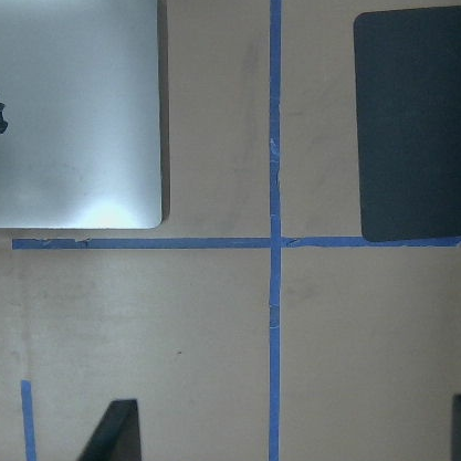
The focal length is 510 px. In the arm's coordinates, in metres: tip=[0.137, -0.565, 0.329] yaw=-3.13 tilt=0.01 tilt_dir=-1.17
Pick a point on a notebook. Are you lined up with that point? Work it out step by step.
Notebook: pixel (29, 84)
Going straight down, the gripper lands at: (269, 254)
Offset right in the picture ≈ -0.214 m
Offset up in the picture ≈ 0.161 m
Picture right, in the arm's axes = (cos(yaw), sin(yaw)) = (cos(-3.13), sin(-3.13)) = (-1.000, -0.012)
Picture up, in the arm's axes = (-sin(yaw), cos(yaw)) = (0.012, -1.000)
Move = offset right * picture right + offset up * picture up = -0.214 * (-1.000, -0.012) + 0.161 * (0.012, -1.000) = (0.216, -0.158) m
New position = tip + move = (0.137, -0.565) + (0.216, -0.158) = (0.353, -0.723) m
Distance to move = sqrt(0.216^2 + (-0.158)^2) = 0.268 m
Lined up (within 0.02 m)? 0.268 >= 0.02, so no
